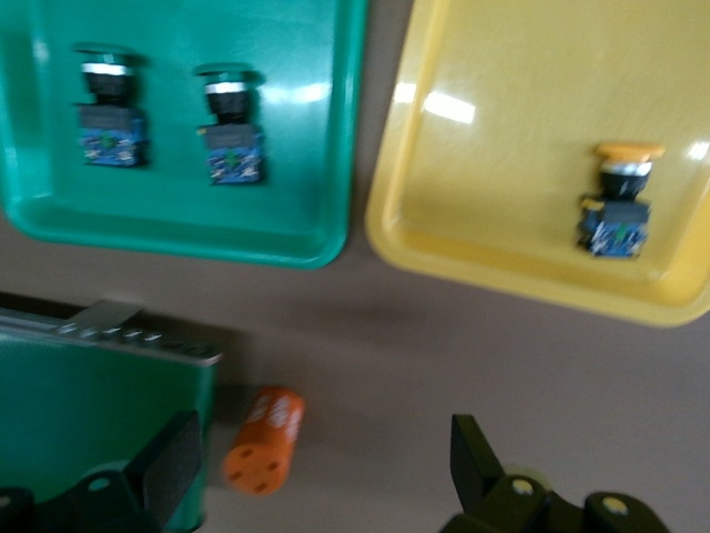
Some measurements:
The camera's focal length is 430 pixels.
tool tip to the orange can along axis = 13.2 cm
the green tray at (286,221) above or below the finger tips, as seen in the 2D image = above
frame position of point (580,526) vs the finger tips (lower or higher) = lower
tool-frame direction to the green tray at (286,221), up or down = up
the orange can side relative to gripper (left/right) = left
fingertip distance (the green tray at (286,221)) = 19.7 cm
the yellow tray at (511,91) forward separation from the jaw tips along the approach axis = 15.5 cm
